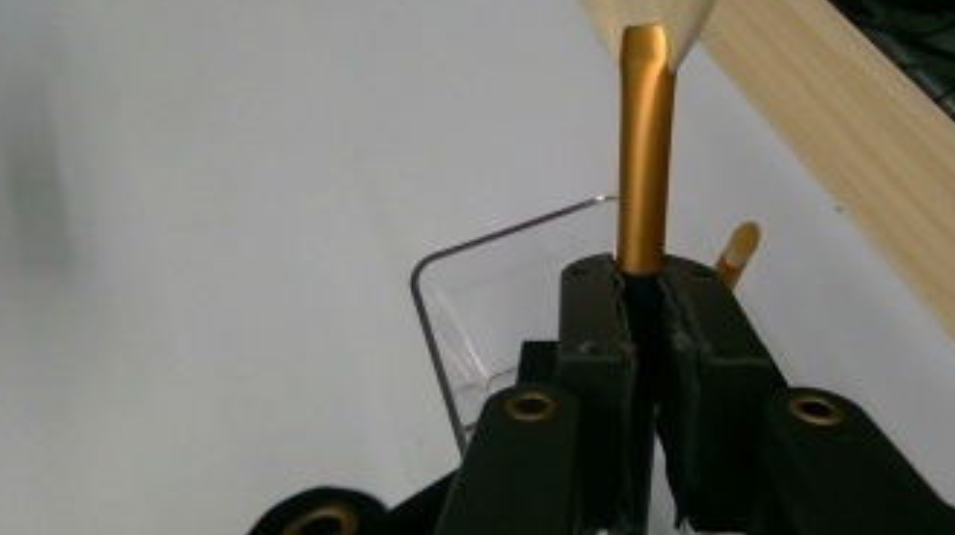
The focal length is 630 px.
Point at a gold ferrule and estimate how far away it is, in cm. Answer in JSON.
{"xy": [646, 79], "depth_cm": 9.0}
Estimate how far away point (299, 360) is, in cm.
25.8
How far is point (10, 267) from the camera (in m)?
0.284
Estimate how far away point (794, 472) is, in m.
0.062
